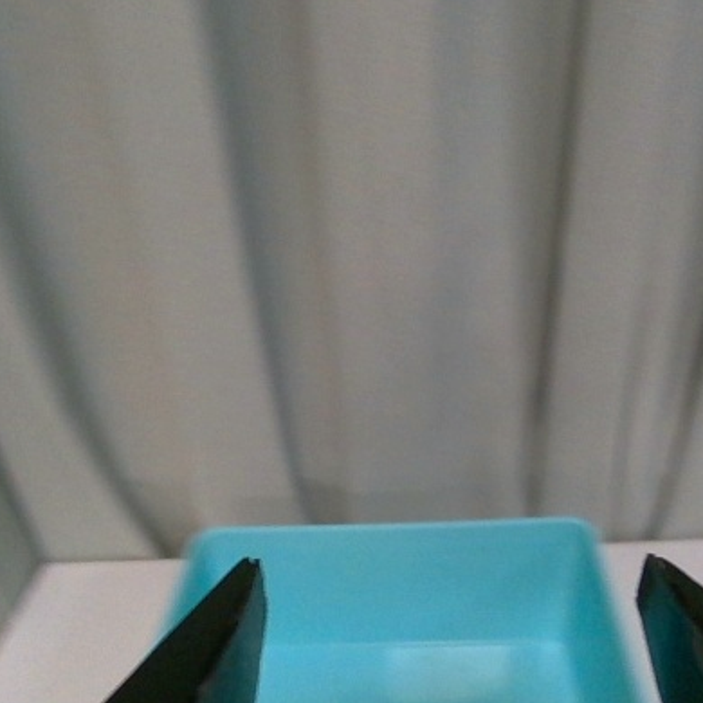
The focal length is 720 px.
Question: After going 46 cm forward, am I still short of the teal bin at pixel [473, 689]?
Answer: no

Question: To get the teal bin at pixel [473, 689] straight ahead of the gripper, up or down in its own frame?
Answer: down

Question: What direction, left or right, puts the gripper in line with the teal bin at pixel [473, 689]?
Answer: right

